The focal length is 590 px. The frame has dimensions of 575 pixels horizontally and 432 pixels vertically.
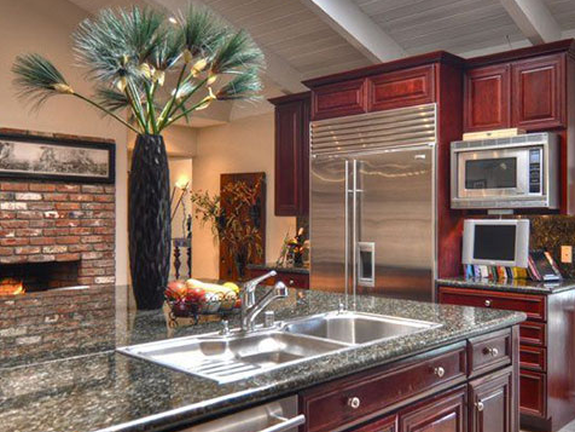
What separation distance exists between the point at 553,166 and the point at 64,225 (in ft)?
14.2

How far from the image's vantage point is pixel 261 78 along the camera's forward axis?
6.32 metres

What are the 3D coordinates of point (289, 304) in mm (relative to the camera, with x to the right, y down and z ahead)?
(9, 407, 2734)

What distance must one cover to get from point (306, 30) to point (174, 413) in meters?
4.62

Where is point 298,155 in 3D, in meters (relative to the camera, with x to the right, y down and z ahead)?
(0.11, -0.57, 5.65)

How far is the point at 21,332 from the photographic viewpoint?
6.71 feet

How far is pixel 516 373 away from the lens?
2483 millimetres

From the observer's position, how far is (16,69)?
2367 mm

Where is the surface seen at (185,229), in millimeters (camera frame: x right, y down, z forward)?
(-1443, 192, 8452)

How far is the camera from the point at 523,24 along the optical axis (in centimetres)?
396

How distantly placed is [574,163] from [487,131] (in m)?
0.62

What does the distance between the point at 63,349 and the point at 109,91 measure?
124 centimetres

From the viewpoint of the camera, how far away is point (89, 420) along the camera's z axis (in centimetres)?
119

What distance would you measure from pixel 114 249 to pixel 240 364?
175 inches

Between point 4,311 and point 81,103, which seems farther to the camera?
point 81,103

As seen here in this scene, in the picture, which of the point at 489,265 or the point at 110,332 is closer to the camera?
the point at 110,332

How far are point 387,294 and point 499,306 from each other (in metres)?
0.89

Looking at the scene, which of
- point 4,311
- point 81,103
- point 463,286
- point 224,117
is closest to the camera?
point 4,311

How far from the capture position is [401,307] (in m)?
2.62

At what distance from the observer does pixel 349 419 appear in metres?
1.71

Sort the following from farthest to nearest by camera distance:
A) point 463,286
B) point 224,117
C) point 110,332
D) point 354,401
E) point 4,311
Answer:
point 224,117, point 463,286, point 4,311, point 110,332, point 354,401

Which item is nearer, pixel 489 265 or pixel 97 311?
pixel 97 311

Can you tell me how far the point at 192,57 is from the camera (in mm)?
2403
